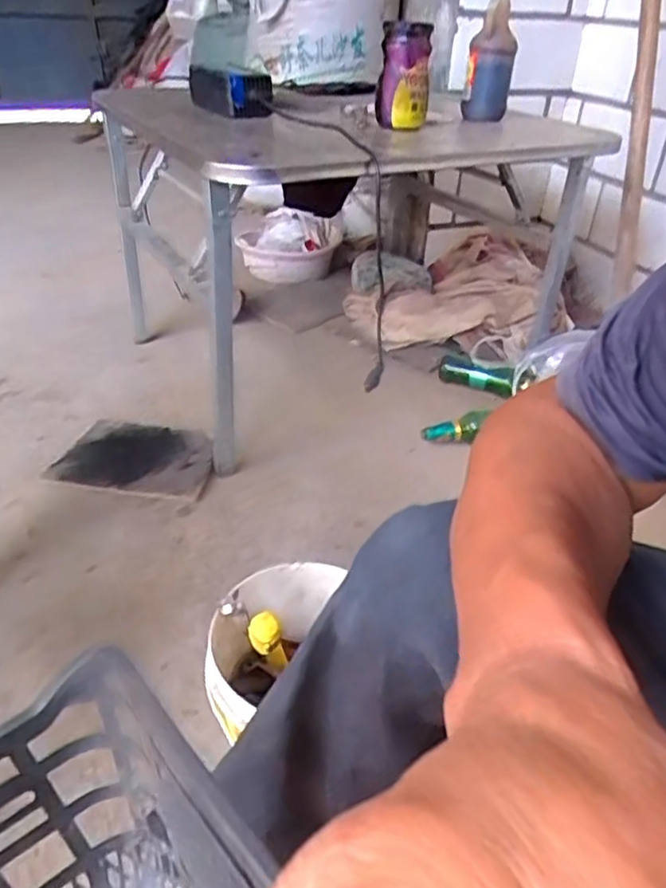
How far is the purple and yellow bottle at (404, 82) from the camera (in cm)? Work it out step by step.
Edges: (408, 21), (399, 130)
Physical size ~ 17.4 cm
Size in pixels = sqrt((408 - 399)**2 + (130 - 21)**2) = 109 px
Focal length ~ 640 px
Depth = focal length * physical size / size in pixels = 640 * 17.4 / 109 = 102.2 cm
